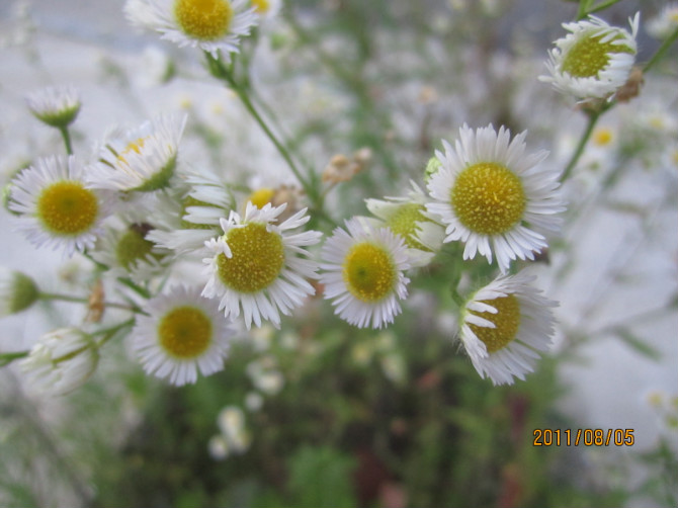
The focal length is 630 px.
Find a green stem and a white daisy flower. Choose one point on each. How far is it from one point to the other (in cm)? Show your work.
Green stem: pixel (260, 120), depth: about 8.0 cm
White daisy flower: pixel (495, 195), depth: about 6.8 cm
Gap across the image: about 2.9 cm
Depth gap = 8.0 - 6.8 = 1.2 cm
Total distance = sqrt(gap across the image^2 + depth gap^2) = sqrt(2.9^2 + 1.2^2) = 3.1 cm
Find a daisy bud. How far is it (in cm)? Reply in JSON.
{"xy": [55, 105], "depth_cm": 7.9}
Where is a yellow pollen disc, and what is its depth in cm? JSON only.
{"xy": [488, 198], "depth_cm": 6.7}
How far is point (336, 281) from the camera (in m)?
0.070
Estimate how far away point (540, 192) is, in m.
0.067
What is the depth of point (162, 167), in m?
0.070
